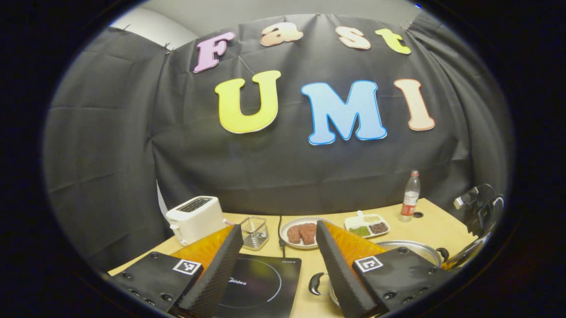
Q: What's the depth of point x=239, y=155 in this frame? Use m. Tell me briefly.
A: Point x=239, y=155 lies at roughly 0.751 m from the camera.
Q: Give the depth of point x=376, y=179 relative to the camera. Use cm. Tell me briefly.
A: From the viewpoint of this photo, point x=376, y=179 is 65.5 cm away.
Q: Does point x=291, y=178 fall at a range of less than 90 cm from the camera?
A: yes
